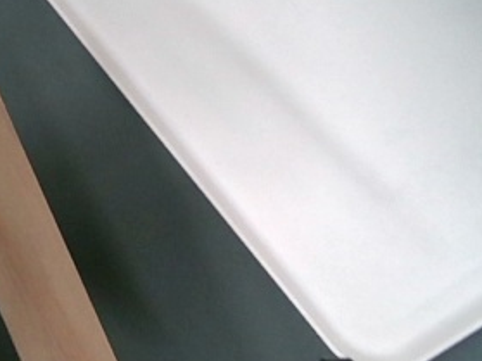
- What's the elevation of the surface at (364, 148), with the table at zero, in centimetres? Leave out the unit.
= 0
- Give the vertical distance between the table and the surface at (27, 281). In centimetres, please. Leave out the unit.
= 19
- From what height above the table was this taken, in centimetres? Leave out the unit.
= 39
